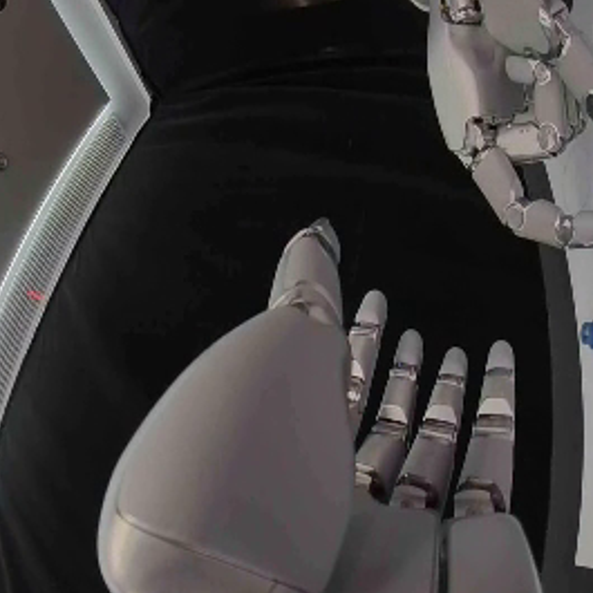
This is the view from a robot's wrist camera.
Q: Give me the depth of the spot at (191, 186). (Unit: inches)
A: I'd estimate 35.8 in.
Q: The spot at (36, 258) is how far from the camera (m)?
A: It's roughly 0.951 m from the lens.
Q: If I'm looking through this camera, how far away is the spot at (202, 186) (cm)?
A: Its depth is about 88.8 cm.
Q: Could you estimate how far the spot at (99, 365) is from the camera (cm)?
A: I'd say 75.6 cm.
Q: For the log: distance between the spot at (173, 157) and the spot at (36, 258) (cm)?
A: Around 66.5 cm, point to point.
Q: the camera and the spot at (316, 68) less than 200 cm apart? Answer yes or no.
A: yes
